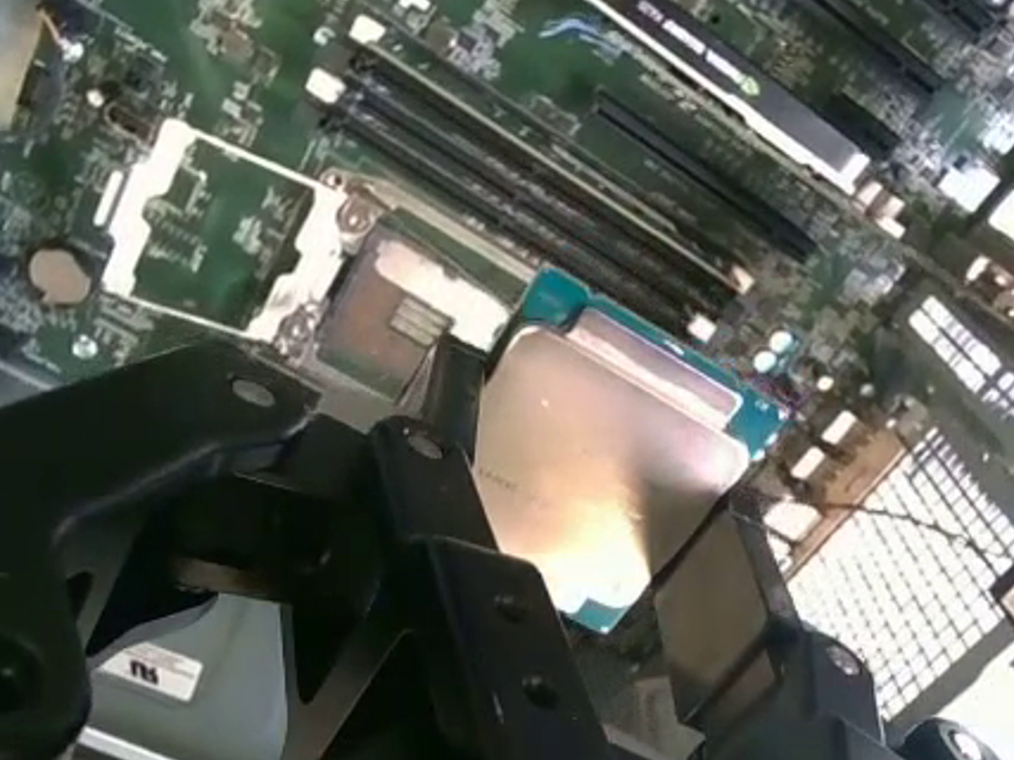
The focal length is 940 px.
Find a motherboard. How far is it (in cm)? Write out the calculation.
Location: (309, 141)
Edge pixels: (1, 167), (998, 167)
Size in pixels = 998 - 1 = 997 px
Physical size: about 33.5 cm
Distance = focal length * physical size / size in pixels = 940 * 33.5 / 997 = 31.6 cm
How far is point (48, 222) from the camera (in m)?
0.320
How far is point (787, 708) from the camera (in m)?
0.108
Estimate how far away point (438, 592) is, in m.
0.086
